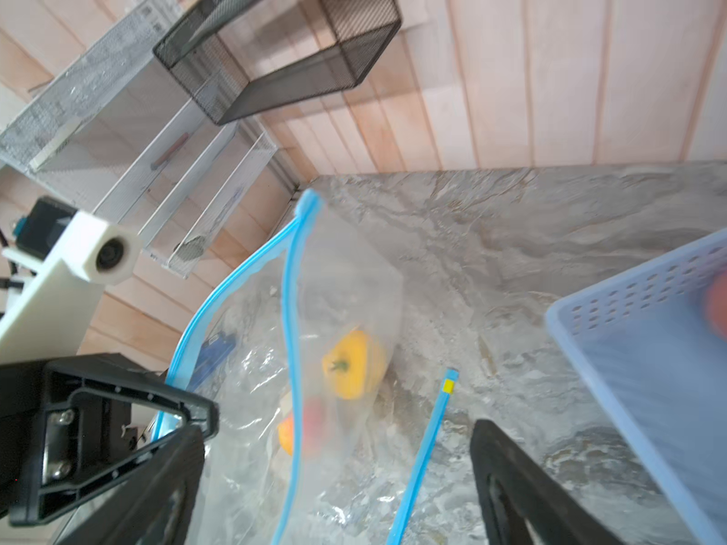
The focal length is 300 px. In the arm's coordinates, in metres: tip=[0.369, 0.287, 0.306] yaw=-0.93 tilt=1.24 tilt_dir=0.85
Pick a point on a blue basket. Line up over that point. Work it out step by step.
Blue basket: pixel (693, 400)
Going straight down, the gripper lands at: (497, 519)
Gap right in the image ≈ 0.176 m
Gap up in the image ≈ 0.069 m
Image right, in the arm's axes = (cos(yaw), sin(yaw)) = (cos(-0.93), sin(-0.93)) = (0.598, -0.802)
Image up, in the arm's axes = (-sin(yaw), cos(yaw)) = (0.802, 0.598)
Move = gap right * image right + gap up * image up = 0.176 * (0.598, -0.802) + 0.069 * (0.802, 0.598) = (0.161, -0.100) m
Goal = tip + move = (0.369, 0.287) + (0.161, -0.100) = (0.530, 0.187) m
Distance to move = sqrt(0.161^2 + (-0.100)^2) = 0.190 m
Lined up already (within 0.02 m)? 0.190 >= 0.02, so no
